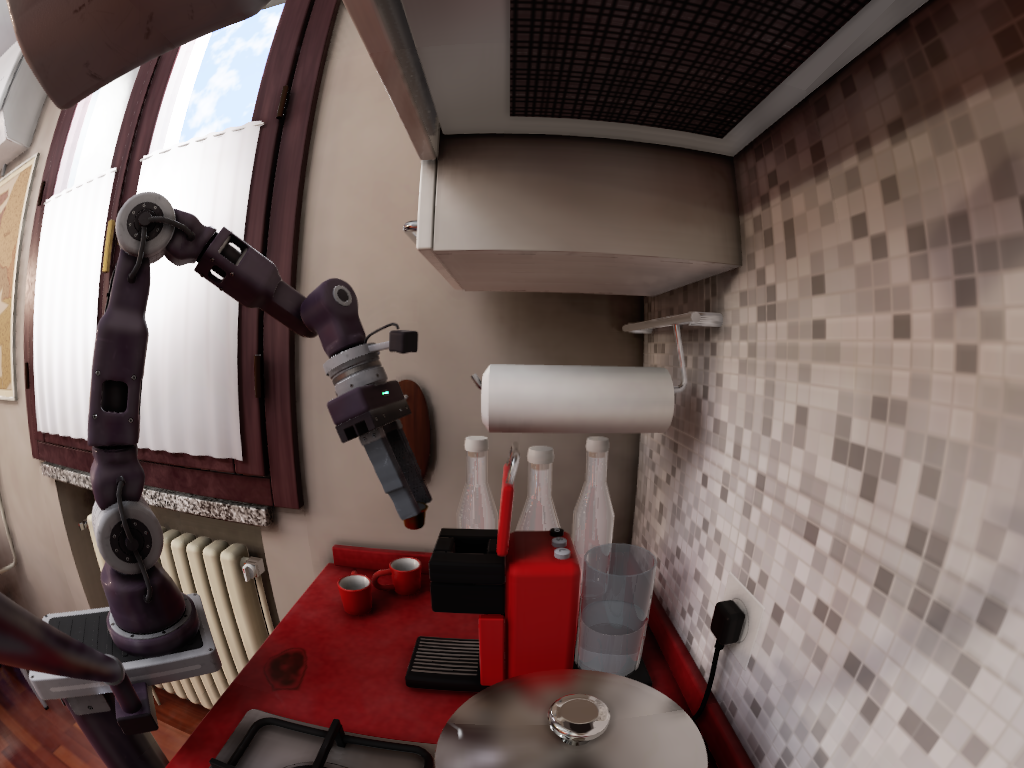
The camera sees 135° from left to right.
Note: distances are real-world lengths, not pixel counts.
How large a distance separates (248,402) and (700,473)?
0.786m

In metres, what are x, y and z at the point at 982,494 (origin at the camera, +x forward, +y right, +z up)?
(0.123, 0.242, -0.057)

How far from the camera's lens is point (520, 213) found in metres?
0.397

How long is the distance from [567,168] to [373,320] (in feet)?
1.595

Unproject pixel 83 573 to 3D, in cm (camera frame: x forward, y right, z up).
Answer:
(83.6, -142.5, -63.0)

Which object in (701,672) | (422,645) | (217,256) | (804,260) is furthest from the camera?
(422,645)

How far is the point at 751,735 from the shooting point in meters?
0.284

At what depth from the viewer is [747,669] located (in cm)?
32.8

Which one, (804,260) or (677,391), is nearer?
(804,260)

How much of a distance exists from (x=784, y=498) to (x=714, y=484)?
14.5cm

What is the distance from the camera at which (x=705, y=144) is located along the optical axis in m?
0.372

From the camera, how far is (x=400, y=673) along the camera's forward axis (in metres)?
0.489

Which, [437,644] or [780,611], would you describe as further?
[437,644]

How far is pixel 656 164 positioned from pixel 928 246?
0.950ft

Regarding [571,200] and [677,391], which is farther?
[677,391]

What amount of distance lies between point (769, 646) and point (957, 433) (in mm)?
267

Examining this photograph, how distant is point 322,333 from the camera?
0.473 m

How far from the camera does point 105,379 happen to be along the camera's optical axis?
304 millimetres

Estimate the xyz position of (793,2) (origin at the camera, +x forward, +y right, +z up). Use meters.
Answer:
(0.146, 0.167, 0.227)

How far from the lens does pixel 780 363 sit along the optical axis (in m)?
0.340

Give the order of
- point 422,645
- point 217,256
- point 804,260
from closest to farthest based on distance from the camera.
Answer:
point 804,260 < point 217,256 < point 422,645

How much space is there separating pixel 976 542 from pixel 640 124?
0.414m

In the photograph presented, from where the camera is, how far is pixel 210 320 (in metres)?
0.709
